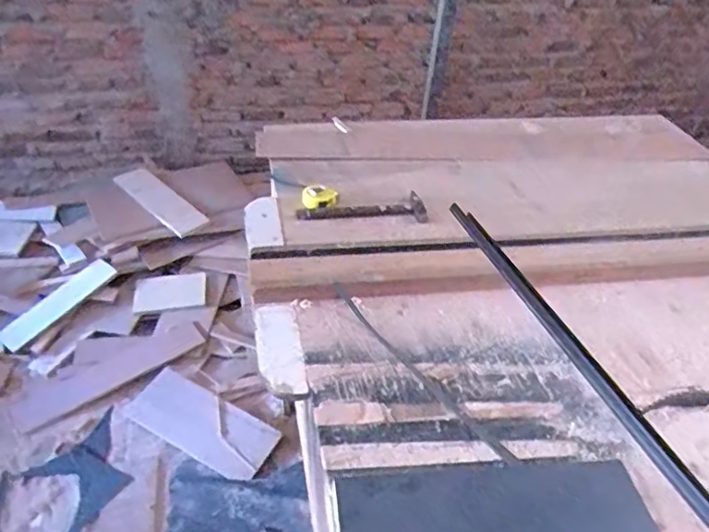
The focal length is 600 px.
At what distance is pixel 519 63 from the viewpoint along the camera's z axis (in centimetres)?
253.8

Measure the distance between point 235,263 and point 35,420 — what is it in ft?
2.802

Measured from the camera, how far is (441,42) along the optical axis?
238.6cm

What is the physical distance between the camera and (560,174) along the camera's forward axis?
156.7 cm

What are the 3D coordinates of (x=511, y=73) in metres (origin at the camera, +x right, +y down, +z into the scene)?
(0.675, -0.825, 2.577)

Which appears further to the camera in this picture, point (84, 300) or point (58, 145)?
point (58, 145)

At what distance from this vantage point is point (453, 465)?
0.829 metres

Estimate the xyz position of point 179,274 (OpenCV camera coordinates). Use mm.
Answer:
(-655, 33, 2244)

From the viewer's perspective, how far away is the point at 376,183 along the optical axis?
1382mm

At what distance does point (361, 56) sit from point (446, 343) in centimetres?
168.9

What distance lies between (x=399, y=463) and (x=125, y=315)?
4.981 ft

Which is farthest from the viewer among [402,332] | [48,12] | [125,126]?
[125,126]

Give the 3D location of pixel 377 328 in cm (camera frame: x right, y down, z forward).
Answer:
(3.9, 10.7, 103.2)

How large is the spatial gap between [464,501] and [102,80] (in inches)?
81.98

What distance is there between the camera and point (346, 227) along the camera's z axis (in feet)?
4.205

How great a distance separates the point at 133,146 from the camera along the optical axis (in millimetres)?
2505

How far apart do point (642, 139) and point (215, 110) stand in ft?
5.313

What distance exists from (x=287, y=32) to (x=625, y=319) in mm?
1628

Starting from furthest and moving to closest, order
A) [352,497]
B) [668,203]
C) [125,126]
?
[125,126] > [668,203] > [352,497]

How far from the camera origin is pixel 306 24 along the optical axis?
2.152 m

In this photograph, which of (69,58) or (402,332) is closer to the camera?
(402,332)

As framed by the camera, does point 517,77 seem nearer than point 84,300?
No

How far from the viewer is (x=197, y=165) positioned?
2.629 meters
